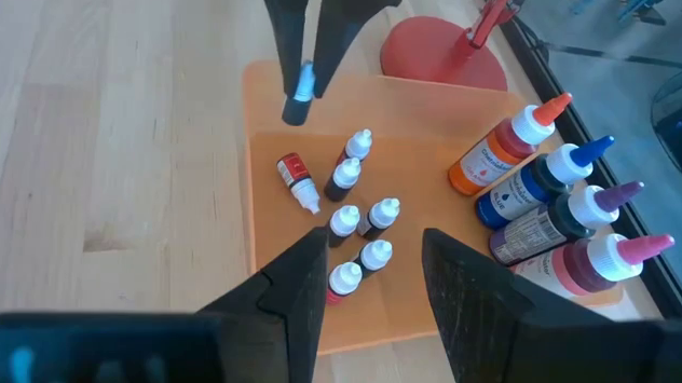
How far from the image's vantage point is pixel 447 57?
376 mm

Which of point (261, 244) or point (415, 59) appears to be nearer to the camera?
point (261, 244)

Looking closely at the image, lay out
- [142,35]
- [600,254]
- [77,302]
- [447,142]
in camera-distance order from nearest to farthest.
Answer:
[77,302]
[600,254]
[142,35]
[447,142]

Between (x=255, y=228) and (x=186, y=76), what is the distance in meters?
0.149

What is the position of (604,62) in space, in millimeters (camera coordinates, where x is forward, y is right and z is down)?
(2877, 2204, -1082)

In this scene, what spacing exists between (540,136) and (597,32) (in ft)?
12.186

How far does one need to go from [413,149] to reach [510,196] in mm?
97

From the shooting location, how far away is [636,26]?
128.90 inches

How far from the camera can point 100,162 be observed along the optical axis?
23.7 cm

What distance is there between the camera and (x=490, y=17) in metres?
0.337

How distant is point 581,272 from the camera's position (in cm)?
24.1

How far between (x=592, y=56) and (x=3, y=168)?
3667mm

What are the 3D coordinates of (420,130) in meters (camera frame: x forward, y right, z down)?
(0.333, 0.075, -0.059)

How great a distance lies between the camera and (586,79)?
262.6 centimetres

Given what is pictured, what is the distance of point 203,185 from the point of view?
25.2 cm

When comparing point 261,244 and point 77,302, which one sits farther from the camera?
point 261,244

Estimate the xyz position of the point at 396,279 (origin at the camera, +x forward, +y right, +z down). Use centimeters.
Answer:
(26.4, 4.2, 6.7)

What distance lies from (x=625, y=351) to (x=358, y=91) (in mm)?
256

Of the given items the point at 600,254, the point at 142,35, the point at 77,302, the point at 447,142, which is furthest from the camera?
the point at 447,142

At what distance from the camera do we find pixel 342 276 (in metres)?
0.214

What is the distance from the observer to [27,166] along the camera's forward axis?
22.1 cm

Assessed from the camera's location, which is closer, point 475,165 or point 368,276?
point 368,276

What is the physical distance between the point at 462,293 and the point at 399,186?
23.5 centimetres
